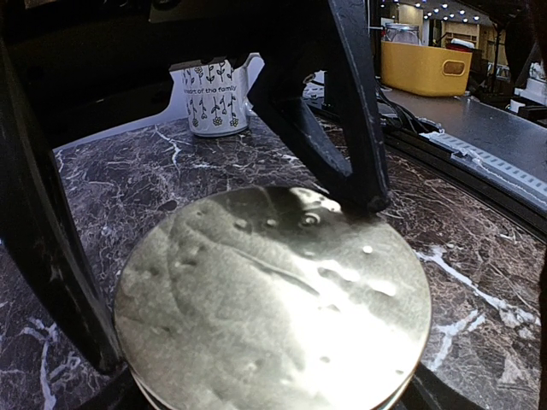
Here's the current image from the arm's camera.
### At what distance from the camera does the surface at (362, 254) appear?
0.076 metres

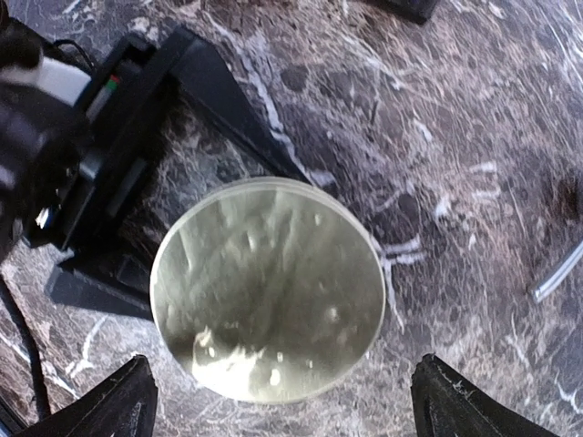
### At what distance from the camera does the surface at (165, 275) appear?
0.101 metres

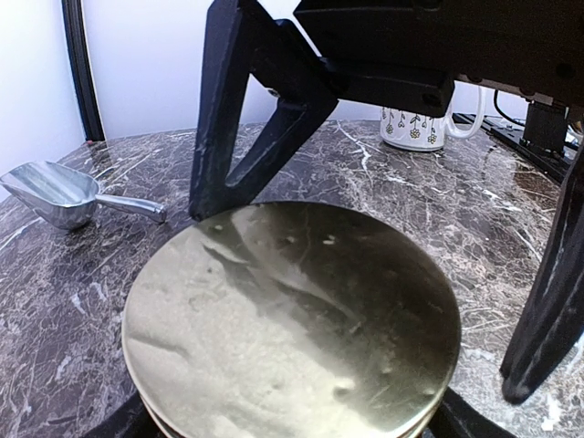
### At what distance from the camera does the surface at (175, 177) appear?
0.314 metres

